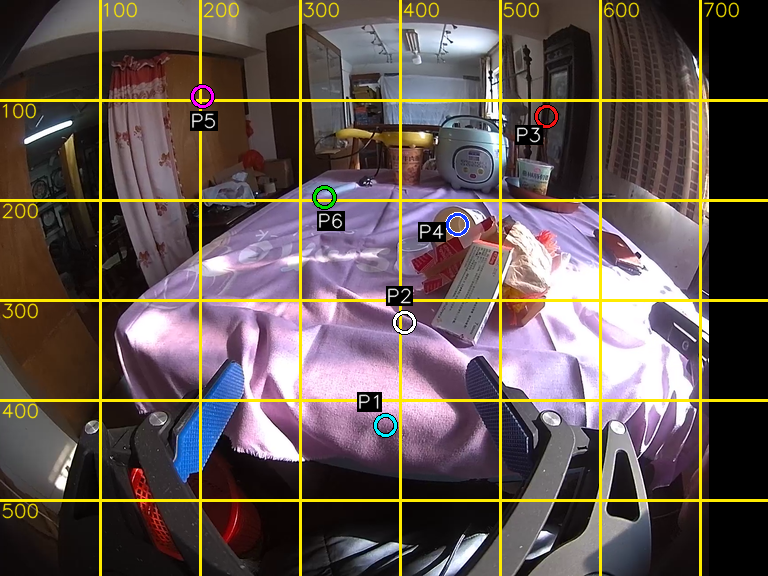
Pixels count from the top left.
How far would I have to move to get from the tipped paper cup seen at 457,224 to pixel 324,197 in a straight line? ~39.2 cm
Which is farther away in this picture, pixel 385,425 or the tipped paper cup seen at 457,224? the tipped paper cup seen at 457,224
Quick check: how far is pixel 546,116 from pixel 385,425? ~246.8 cm
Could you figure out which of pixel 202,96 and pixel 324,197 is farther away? pixel 202,96
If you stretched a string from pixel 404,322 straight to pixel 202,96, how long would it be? ~237.5 cm
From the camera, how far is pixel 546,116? ~148.1 cm
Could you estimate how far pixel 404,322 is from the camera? ~24.3 cm
